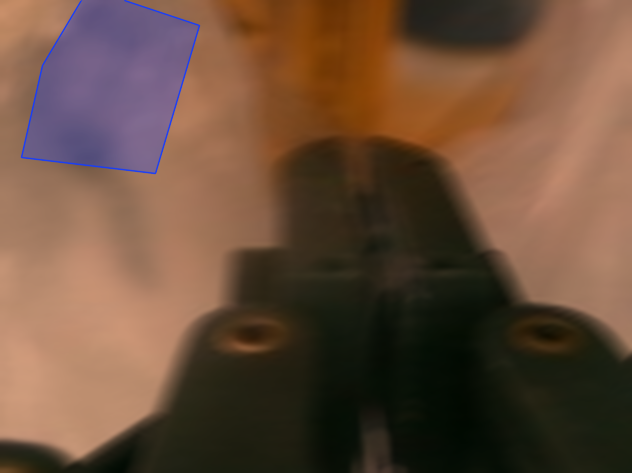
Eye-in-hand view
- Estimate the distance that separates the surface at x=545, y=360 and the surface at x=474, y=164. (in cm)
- 9.8 cm
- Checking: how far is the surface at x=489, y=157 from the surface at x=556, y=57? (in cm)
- 2.6 cm
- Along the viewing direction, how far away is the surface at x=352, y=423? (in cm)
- 8.2 cm
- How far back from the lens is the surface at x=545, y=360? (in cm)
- 7.0 cm
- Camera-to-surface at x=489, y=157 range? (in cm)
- 16.4 cm
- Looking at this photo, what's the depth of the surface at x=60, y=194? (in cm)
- 16.7 cm
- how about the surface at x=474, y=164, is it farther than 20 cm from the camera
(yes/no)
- No
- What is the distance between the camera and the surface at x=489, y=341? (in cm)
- 7.1 cm
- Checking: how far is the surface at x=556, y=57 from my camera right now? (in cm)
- 16.6 cm
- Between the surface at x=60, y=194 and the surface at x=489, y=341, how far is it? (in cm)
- 12.0 cm
